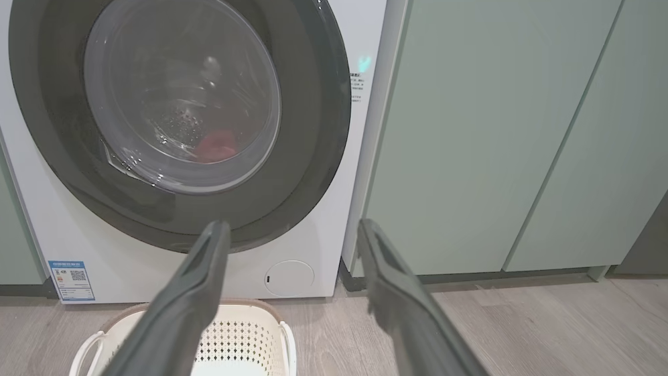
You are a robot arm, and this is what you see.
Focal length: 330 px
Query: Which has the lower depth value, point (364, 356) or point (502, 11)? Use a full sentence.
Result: Looking at point (364, 356) and point (502, 11), what sits nearer the lens is point (502, 11).
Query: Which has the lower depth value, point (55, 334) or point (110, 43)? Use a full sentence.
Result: Looking at point (55, 334) and point (110, 43), what sits nearer the lens is point (110, 43).
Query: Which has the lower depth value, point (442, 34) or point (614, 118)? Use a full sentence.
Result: Looking at point (442, 34) and point (614, 118), what sits nearer the lens is point (442, 34).
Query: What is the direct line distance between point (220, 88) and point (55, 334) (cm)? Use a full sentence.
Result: The real-world distance between point (220, 88) and point (55, 334) is approximately 64 cm.
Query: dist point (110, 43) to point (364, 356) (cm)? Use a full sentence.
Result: A string stretched from point (110, 43) to point (364, 356) would measure 75 cm.
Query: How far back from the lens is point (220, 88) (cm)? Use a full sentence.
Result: In camera coordinates, point (220, 88) has a depth of 55 cm.
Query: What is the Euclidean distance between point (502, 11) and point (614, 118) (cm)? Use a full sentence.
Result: Between point (502, 11) and point (614, 118), the distance is 41 cm.
